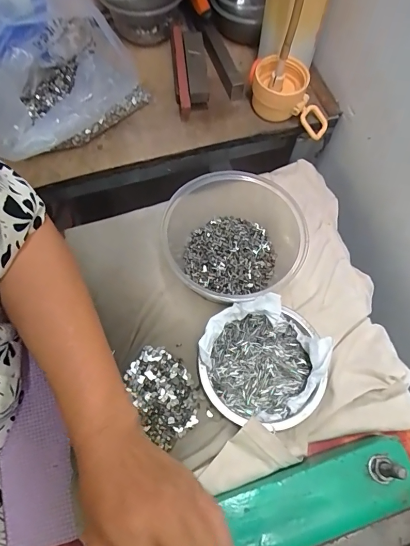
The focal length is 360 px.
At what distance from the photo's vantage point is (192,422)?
0.348 metres

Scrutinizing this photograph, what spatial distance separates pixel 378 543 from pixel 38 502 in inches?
11.13

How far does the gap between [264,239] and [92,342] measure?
0.219m

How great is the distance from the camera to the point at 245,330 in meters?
0.385

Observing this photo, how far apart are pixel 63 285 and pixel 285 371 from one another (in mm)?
229

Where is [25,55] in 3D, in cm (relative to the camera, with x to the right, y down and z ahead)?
(-19.8, -23.8, 39.8)

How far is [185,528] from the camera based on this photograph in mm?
213

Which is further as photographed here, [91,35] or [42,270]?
[91,35]

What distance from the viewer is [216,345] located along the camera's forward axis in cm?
37.2

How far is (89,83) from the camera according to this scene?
0.420 meters

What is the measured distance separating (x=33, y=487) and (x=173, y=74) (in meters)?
0.492

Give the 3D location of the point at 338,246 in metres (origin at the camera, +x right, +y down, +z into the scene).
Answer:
(0.165, -0.033, 0.448)

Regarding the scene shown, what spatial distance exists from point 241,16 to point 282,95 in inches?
5.40

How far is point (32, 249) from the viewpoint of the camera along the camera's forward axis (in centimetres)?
29.8

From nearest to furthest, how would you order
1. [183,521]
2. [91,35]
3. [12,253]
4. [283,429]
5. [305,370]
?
1. [183,521]
2. [12,253]
3. [283,429]
4. [305,370]
5. [91,35]

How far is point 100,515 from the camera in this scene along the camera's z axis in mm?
224

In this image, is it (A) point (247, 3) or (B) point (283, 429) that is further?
(A) point (247, 3)

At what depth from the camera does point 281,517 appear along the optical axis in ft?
0.923

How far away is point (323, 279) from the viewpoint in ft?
1.380

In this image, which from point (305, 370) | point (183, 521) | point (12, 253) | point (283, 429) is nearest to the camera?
point (183, 521)

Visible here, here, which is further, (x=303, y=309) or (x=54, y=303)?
(x=303, y=309)

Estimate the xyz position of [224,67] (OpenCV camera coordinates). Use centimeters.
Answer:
(2.6, -26.7, 47.1)
